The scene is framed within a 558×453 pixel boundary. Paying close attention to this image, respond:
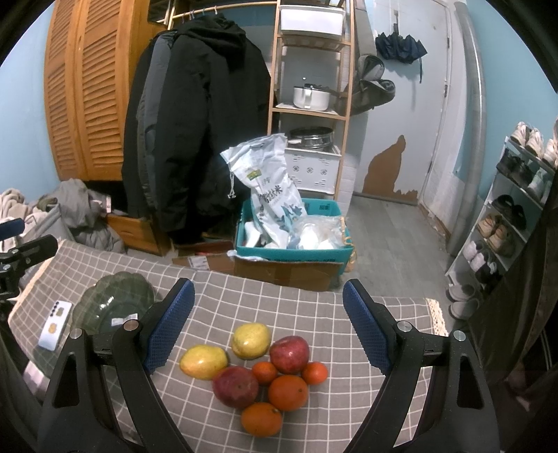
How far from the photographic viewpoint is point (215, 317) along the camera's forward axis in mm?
395

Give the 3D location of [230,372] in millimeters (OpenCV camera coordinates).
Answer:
(-70, 220, 264)

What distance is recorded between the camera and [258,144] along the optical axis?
0.61 m

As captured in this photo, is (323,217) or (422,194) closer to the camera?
(323,217)

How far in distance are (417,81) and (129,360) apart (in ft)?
6.22

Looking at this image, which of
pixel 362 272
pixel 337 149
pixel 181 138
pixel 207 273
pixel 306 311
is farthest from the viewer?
pixel 362 272

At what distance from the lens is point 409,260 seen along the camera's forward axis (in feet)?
3.68

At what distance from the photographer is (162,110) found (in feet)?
1.68

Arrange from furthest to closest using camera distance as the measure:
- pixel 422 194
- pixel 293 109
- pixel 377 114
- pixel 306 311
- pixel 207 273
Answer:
pixel 422 194, pixel 377 114, pixel 293 109, pixel 207 273, pixel 306 311

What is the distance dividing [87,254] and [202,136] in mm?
517

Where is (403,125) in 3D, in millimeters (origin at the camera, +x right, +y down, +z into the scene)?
(969, -775, 1322)

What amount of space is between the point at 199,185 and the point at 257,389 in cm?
65.9

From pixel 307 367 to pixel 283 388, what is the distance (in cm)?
6.3

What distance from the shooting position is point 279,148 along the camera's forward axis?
672 millimetres

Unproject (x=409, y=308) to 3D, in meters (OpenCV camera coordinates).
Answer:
(0.306, 0.191, 0.408)

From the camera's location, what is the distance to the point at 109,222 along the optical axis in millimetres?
885

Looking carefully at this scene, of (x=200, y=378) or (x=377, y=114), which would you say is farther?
(x=377, y=114)

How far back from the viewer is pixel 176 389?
255 mm

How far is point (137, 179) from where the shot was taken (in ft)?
2.11

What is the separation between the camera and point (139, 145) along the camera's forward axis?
565 millimetres

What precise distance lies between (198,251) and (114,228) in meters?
0.52

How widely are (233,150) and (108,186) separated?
895 millimetres

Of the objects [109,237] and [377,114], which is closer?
[109,237]
